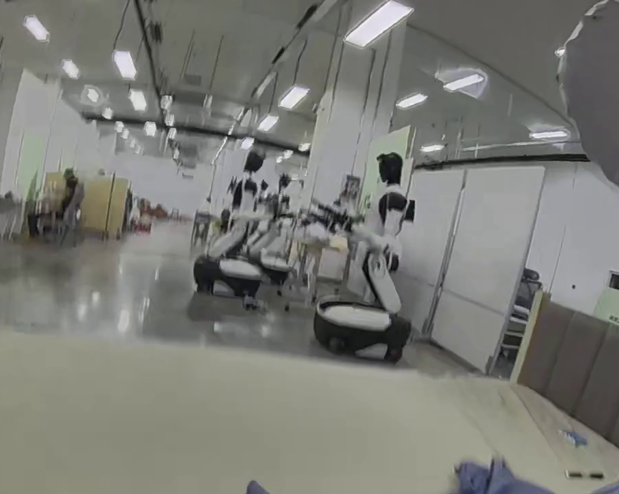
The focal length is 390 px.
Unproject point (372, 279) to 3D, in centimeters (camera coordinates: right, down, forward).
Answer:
(47.0, 23.1, 289.1)

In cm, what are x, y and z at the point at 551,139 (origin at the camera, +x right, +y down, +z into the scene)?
(583.5, -297.0, 834.4)

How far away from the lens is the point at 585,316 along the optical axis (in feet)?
3.670

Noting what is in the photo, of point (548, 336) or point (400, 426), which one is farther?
point (548, 336)

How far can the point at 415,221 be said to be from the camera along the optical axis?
440.6cm

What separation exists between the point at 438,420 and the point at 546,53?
756.0 centimetres

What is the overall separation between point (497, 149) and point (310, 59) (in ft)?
17.652

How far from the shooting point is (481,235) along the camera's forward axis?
329.9 cm

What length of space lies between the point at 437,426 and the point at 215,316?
262.7 centimetres

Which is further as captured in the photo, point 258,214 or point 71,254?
point 71,254

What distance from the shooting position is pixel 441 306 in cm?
362.0

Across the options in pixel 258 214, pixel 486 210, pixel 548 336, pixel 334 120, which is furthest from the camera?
pixel 334 120

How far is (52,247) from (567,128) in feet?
35.607

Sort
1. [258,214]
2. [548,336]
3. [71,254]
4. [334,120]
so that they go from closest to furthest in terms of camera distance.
1. [548,336]
2. [258,214]
3. [71,254]
4. [334,120]

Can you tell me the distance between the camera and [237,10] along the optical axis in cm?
673.2

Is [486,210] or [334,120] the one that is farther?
[334,120]

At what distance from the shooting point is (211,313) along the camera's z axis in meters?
3.267

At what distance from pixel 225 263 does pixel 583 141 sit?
10.966 feet

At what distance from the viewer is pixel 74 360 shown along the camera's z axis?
743 millimetres

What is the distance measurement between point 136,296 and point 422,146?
361.82 inches

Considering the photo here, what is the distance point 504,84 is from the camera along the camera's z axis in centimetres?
766.3

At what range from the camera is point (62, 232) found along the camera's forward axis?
5737mm

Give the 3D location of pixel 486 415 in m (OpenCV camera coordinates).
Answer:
(0.506, 0.442, 0.938)
